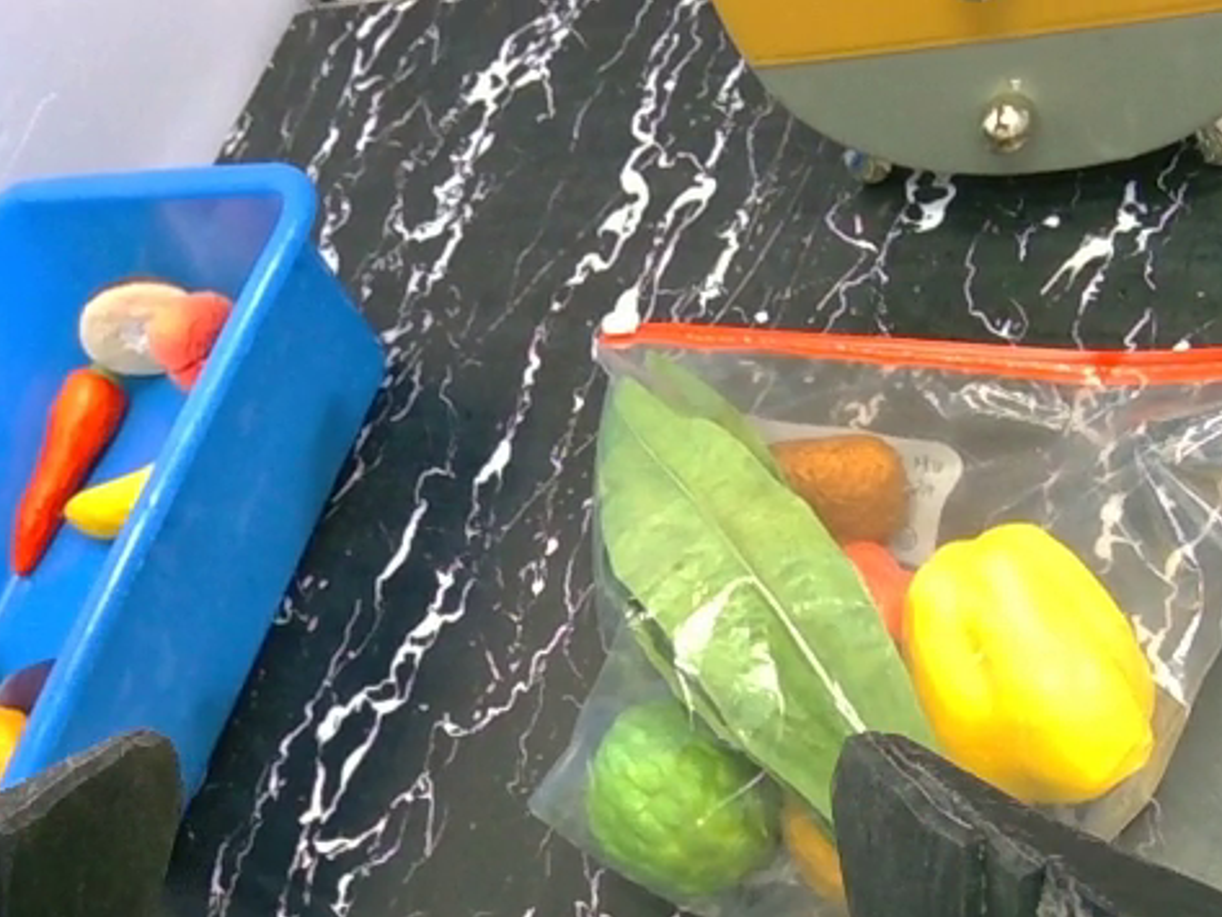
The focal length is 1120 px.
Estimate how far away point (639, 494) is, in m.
0.393
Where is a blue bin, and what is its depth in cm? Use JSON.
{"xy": [140, 610], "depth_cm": 52.1}
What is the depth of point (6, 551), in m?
0.743
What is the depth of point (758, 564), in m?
0.361
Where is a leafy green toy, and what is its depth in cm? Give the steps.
Location: (680, 804)
Edges: (600, 746), (751, 871)
Span in the image = √((751 - 600)² + (871 - 746)²) = 196 px
True span ≈ 6.9 cm
Distance = focal length × true span / span in the image = 1120 × 6.9 / 196 = 39.4 cm
